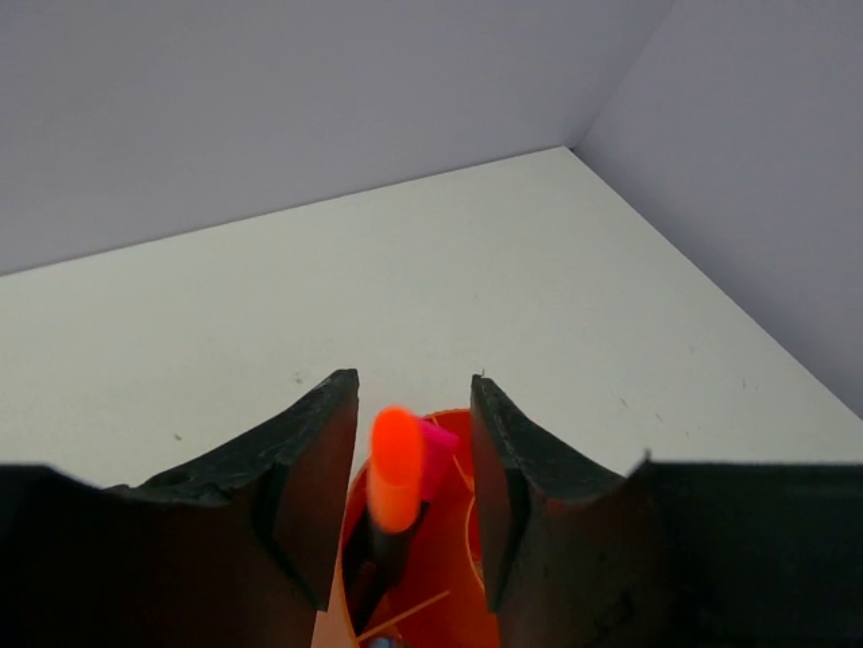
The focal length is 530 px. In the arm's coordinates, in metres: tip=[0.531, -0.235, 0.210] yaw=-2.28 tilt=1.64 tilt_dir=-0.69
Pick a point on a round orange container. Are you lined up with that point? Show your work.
Round orange container: at (436, 608)
Going straight down, the gripper lands at: (294, 588)
Gap right in the picture ~ 0.045 m
Gap up in the picture ~ -0.028 m
Picture right, in the arm's axes = (cos(yaw), sin(yaw)) = (cos(-2.28), sin(-2.28)) = (-0.651, -0.759)
Picture up, in the arm's axes = (-sin(yaw), cos(yaw)) = (0.759, -0.651)
Move = gap right * picture right + gap up * picture up = 0.045 * (-0.651, -0.759) + (-0.028) * (0.759, -0.651) = (-0.051, -0.016) m
Goal = tip + move = (0.531, -0.235) + (-0.051, -0.016) = (0.480, -0.251) m
Length of the move = sqrt((-0.051)**2 + (-0.016)**2) = 0.053 m
Lined up (within 0.02 m)? 0.053 >= 0.02, so no
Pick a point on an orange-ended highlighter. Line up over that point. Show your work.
Orange-ended highlighter: at (379, 543)
Going straight down, the gripper lands at: (294, 588)
Gap right in the picture ~ 0.019 m
Gap up in the picture ~ -0.007 m, after correcting for the viewing angle (in raw pixels, the point is above the landing spot)
Picture right, in the arm's axes = (cos(yaw), sin(yaw)) = (cos(-2.28), sin(-2.28)) = (-0.651, -0.759)
Picture up, in the arm's axes = (-sin(yaw), cos(yaw)) = (0.759, -0.651)
Move = gap right * picture right + gap up * picture up = 0.019 * (-0.651, -0.759) + (-0.007) * (0.759, -0.651) = (-0.018, -0.010) m
Goal = tip + move = (0.531, -0.235) + (-0.018, -0.010) = (0.513, -0.245) m
Length of the move = sqrt((-0.018)**2 + (-0.010)**2) = 0.021 m
Lined up already (within 0.02 m)? 0.021 >= 0.02, so no
